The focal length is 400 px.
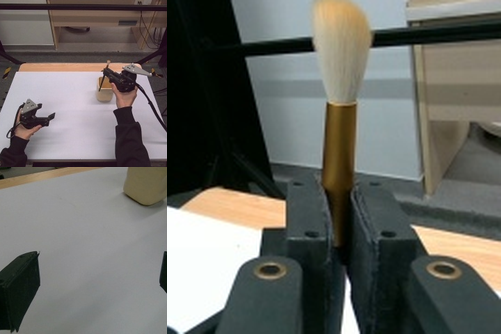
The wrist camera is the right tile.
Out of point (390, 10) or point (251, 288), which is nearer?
point (251, 288)

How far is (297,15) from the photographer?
1491 millimetres

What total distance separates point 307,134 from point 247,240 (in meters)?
1.233

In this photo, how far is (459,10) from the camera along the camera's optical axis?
121.6cm

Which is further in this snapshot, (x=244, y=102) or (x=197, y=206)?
(x=244, y=102)

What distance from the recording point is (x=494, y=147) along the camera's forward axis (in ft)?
6.160

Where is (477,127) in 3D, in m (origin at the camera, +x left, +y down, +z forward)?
(-0.687, -0.190, 2.017)

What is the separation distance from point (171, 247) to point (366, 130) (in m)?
1.140

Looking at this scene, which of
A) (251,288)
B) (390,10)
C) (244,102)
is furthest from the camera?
(244,102)

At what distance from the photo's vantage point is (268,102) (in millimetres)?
1748

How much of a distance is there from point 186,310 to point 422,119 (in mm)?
1193

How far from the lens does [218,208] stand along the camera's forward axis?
2.067 ft

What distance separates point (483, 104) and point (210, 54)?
958 millimetres

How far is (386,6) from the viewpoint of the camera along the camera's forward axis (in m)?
1.345

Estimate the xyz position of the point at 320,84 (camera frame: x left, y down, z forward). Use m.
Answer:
(0.058, -0.320, 1.583)

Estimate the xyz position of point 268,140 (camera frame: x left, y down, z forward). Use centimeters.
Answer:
(30.6, -12.3, 184.7)

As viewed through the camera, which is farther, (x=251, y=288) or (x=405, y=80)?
(x=405, y=80)

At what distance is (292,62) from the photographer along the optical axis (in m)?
1.597

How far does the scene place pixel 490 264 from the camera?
1.428ft

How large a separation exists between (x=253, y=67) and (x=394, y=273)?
67.45 inches

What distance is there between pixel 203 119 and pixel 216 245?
46.07 inches

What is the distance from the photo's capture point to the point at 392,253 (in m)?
0.078

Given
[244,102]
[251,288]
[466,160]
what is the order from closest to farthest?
[251,288], [244,102], [466,160]
